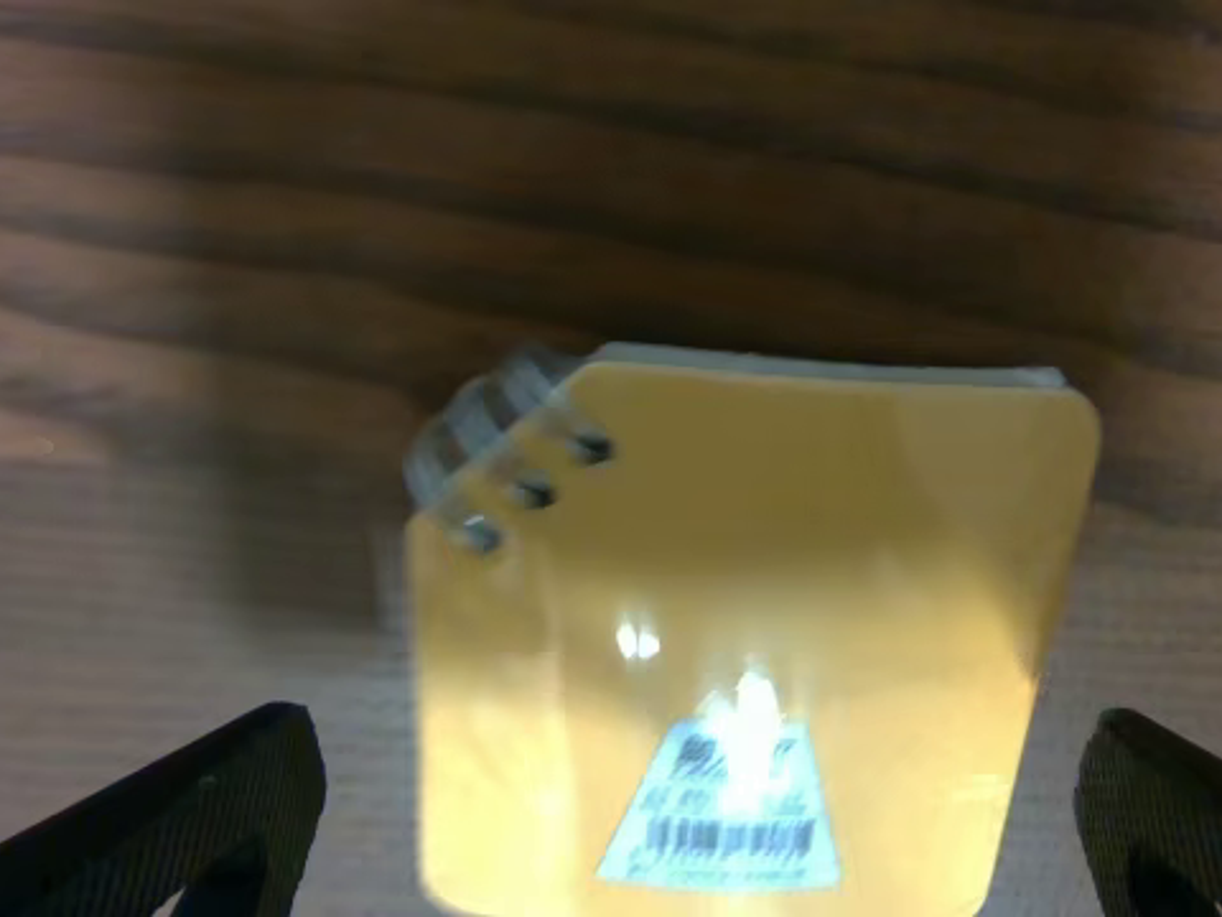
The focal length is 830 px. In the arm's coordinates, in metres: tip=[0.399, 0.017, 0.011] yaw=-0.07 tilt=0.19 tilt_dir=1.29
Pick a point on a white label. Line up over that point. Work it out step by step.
White label: at (724, 826)
Spot straight below the gripper: (684, 728)
Error right in the picture ~ 0.006 m
Error up in the picture ~ -0.016 m
Picture right, in the arm's axes = (cos(yaw), sin(yaw)) = (cos(-0.07), sin(-0.07)) = (0.998, -0.070)
Picture up, in the arm's axes = (-sin(yaw), cos(yaw)) = (0.070, 0.998)
Move = error right * picture right + error up * picture up = 0.006 * (0.998, -0.070) + (-0.016) * (0.070, 0.998) = (0.005, -0.016) m
Goal = tip + move = (0.399, 0.017) + (0.005, -0.016) = (0.404, 0.001) m
Length of the move = sqrt(0.005**2 + (-0.016)**2) = 0.017 m
Lined up before moving (within 0.02 m)? 0.017 < 0.02, so yes
